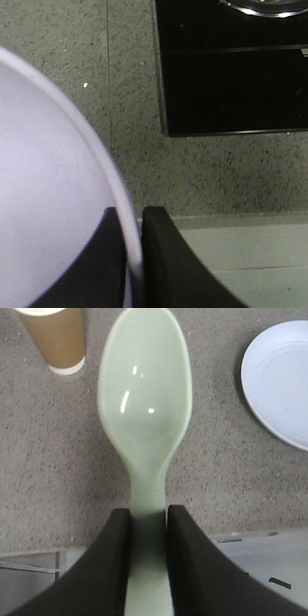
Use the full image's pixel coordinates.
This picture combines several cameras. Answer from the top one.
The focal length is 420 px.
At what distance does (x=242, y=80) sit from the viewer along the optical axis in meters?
0.47

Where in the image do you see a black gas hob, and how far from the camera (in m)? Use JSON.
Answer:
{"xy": [272, 28], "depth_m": 0.501}

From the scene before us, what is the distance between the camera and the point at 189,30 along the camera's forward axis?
49.5 cm

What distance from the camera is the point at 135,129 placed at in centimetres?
43.8

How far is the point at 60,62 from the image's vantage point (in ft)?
1.55

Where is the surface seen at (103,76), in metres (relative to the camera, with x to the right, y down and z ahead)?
(-0.057, -0.087, 0.466)

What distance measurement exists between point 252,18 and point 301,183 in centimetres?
21.3

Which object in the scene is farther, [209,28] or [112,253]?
[209,28]

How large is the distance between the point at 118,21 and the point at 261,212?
27.9cm

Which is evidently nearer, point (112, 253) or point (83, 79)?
point (112, 253)

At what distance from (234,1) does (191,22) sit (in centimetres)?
6.1

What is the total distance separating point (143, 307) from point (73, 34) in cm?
43.9

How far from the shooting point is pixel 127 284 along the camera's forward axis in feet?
0.34

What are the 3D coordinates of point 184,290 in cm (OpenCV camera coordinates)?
(0.5, 2.5, 7.7)

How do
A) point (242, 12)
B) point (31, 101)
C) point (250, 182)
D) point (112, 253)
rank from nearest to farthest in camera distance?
point (112, 253), point (31, 101), point (250, 182), point (242, 12)

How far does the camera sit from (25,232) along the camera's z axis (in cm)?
15.0

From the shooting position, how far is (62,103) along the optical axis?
4.84 inches

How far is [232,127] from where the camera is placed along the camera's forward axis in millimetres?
441
